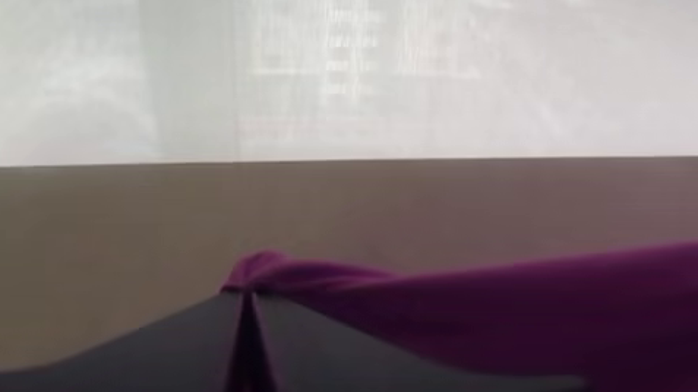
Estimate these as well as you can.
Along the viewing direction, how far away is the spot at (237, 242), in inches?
9.4 in.

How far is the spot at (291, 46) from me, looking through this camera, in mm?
430 mm.

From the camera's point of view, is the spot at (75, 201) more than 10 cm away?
Yes.

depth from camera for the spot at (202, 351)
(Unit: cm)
6.3 cm.

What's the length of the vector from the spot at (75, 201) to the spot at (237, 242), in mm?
97 mm.

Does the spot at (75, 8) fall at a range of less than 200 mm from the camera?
No.

